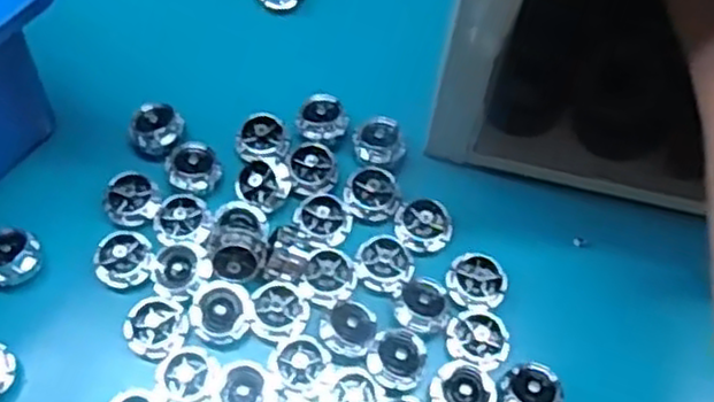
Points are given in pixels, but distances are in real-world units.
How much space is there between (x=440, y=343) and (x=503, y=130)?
106mm

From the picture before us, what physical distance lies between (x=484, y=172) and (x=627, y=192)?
6.4 centimetres

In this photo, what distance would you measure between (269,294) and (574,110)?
166 mm

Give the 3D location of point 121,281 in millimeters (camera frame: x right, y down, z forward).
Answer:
(-102, 35, 350)

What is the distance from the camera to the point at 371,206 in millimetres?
370

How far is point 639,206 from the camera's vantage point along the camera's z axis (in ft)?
1.22

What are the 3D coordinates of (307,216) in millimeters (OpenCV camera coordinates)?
(-22, 7, 366)

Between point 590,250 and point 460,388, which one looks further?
point 590,250

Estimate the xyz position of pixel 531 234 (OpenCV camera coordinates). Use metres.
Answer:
(0.080, 0.016, 0.382)

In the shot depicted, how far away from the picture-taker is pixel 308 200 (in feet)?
1.20

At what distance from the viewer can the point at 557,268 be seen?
378 millimetres

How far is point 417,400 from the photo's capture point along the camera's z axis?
33.1 centimetres

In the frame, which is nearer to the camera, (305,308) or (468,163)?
(305,308)

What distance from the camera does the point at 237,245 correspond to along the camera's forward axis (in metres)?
0.34

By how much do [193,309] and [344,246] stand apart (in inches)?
2.81

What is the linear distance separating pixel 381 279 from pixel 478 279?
42 mm

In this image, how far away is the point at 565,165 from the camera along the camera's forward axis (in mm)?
384

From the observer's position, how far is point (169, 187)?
366 millimetres

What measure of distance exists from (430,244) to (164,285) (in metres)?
0.12

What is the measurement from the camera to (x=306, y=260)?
1.158 ft
